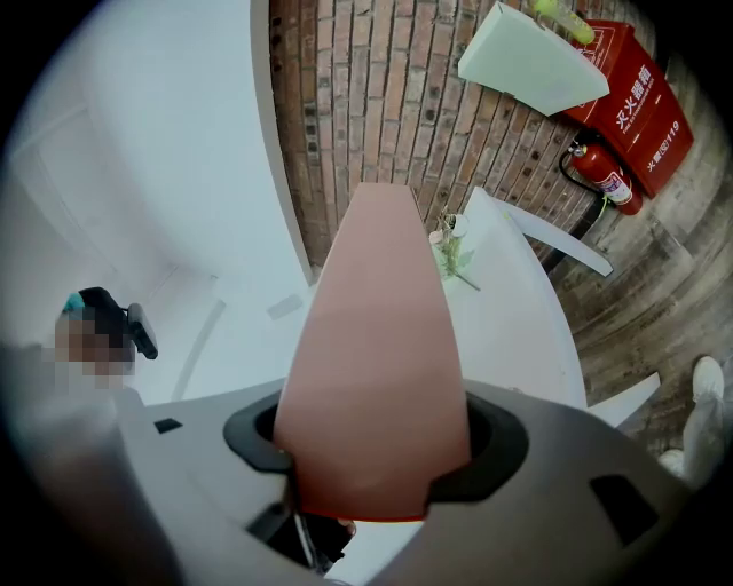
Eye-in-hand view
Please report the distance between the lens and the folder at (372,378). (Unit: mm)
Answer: The depth is 72 mm.
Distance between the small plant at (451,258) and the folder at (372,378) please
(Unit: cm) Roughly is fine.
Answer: Estimated: 49 cm.
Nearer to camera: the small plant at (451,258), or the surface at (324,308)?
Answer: The surface at (324,308) is closer.
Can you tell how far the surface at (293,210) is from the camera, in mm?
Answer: I'd say 731 mm.
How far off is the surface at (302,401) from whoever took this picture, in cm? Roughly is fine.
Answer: I'd say 6 cm.
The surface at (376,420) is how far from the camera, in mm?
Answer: Somewhere near 61 mm.
